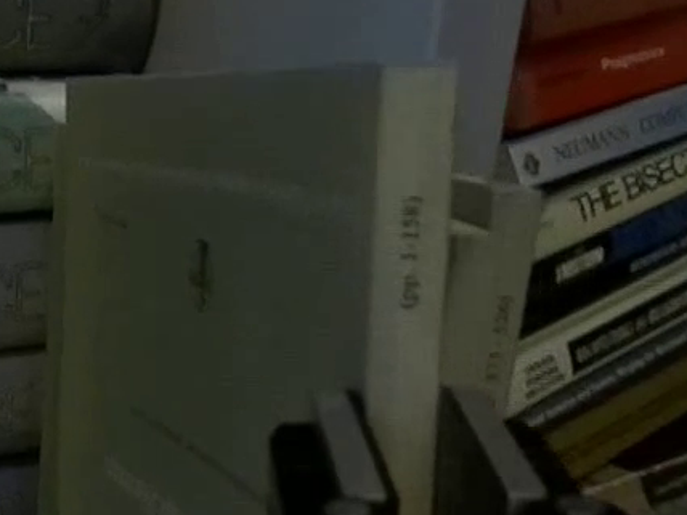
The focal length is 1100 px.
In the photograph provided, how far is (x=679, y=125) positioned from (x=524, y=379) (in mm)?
129

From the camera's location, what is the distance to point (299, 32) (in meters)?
0.275

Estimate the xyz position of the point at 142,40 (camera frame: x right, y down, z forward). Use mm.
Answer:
(-62, -66, 337)

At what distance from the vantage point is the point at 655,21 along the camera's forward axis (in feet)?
1.579

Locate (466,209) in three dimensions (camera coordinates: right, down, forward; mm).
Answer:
(22, -9, 213)

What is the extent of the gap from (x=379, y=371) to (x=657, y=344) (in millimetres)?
377

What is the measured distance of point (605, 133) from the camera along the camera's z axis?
473 mm

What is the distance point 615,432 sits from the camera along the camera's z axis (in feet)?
1.679

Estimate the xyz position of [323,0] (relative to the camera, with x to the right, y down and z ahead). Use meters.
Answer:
(-0.006, -0.061, 0.267)

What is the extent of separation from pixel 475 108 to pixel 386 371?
0.102m

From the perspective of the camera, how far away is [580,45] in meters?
0.460

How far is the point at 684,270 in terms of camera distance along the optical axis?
1.691 ft

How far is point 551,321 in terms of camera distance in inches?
18.89

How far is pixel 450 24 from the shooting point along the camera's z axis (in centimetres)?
23.7

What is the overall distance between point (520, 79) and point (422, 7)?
0.707 feet

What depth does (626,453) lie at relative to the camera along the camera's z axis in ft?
1.733
